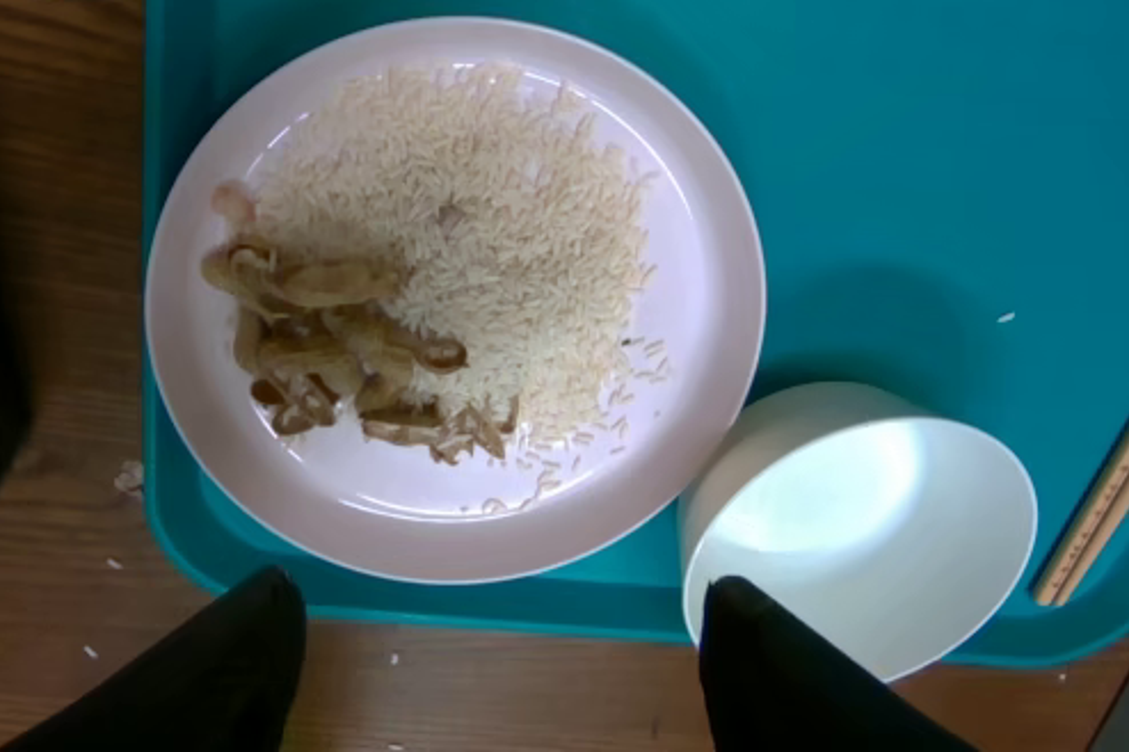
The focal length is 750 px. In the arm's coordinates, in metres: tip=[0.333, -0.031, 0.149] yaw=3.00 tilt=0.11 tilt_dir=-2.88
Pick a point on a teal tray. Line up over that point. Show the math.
Teal tray: pixel (917, 136)
Spot straight below the gripper: (456, 275)
Gap right in the picture ≈ 0.146 m
Gap up in the picture ≈ 0.037 m
Picture right, in the arm's axes = (cos(yaw), sin(yaw)) = (cos(3.00), sin(3.00)) = (-0.990, 0.141)
Picture up, in the arm's axes = (-sin(yaw), cos(yaw)) = (-0.141, -0.990)
Move = gap right × picture right + gap up × picture up = 0.146 × (-0.990, 0.141) + 0.037 × (-0.141, -0.990) = (-0.150, -0.016) m
Target = tip + move = (0.333, -0.031) + (-0.150, -0.016) = (0.183, -0.047) m
Length of the move = √((-0.150)² + (-0.016)²) = 0.151 m
Lined up to begin with (within 0.02 m)? 0.151 ≥ 0.02, so no
